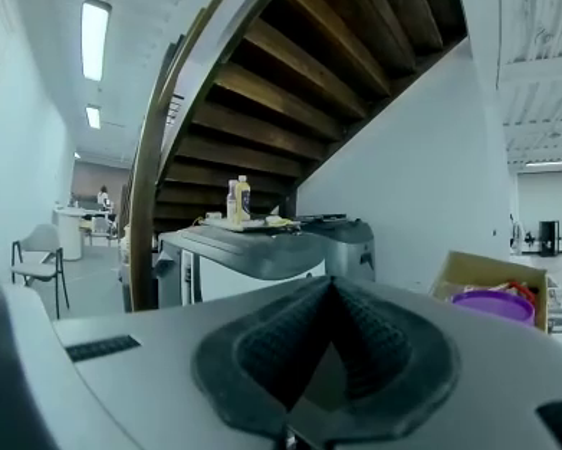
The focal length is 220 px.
- Need depth of pixel (x=177, y=16) from the camera. Give it in cm. A rough figure will do.
= 108
- Need depth of pixel (x=147, y=186) from the camera. Give it in cm. A rough figure will do.
= 152
- Need depth of pixel (x=508, y=301) from the camera. Give it in cm. A rough figure will do.
= 29
- Need depth of pixel (x=255, y=132) from the camera. Give it in cm. A rough figure will do.
= 146
- Need depth of pixel (x=381, y=98) from the camera. Give it in cm. A rough figure will do.
= 143
- Need depth of pixel (x=223, y=225) from the camera. Give it in cm. A rough figure will do.
= 100
- What is the distance between the camera and pixel (x=360, y=273), in cm? A rough figure will do.
= 134
